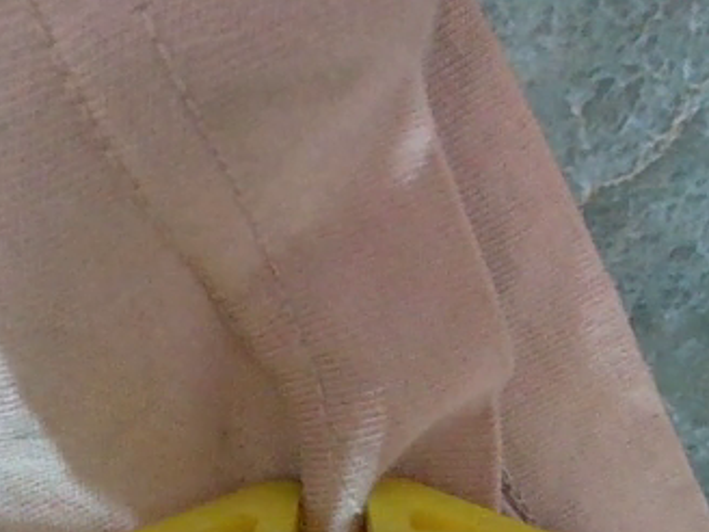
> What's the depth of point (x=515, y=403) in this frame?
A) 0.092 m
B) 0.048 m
A
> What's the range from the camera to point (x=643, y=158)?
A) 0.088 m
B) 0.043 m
A
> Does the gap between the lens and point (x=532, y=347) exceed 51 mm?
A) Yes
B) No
A
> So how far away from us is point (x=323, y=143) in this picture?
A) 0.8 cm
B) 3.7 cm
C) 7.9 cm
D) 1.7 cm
C
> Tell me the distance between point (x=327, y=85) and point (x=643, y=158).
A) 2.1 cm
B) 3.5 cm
B
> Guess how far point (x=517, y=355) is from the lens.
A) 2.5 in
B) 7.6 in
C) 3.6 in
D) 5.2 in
C
